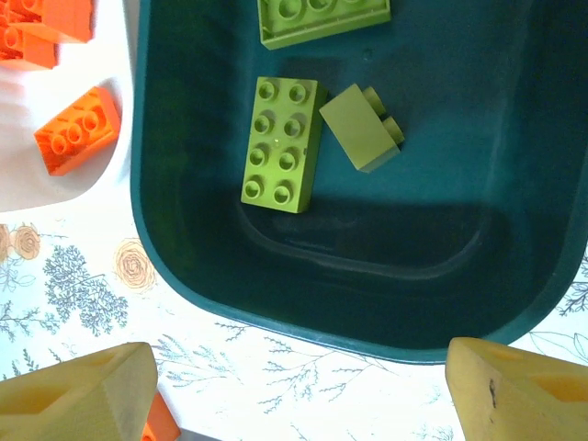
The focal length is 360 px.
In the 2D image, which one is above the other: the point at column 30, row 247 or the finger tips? the point at column 30, row 247
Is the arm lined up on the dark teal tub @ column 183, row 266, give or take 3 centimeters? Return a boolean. false
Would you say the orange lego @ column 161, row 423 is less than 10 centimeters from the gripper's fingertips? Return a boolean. false
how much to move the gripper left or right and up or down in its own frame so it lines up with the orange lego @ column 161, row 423 left 8.8 centimeters; down 14.5 centimeters
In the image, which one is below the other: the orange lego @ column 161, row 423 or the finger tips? the orange lego @ column 161, row 423
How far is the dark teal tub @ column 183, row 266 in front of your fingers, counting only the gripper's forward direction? 6.3 centimeters
